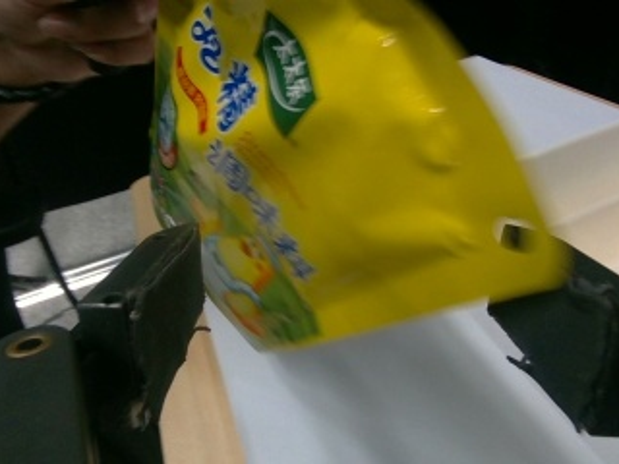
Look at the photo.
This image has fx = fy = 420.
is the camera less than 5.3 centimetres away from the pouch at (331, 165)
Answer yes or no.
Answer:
No.
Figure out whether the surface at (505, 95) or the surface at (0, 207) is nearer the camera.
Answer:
surface at (0, 207)
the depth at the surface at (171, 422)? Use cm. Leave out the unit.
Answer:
27.5
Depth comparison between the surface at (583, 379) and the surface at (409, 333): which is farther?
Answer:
surface at (409, 333)
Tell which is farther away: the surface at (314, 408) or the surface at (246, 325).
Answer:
surface at (314, 408)
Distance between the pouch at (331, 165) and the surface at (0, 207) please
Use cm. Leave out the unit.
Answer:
41.0
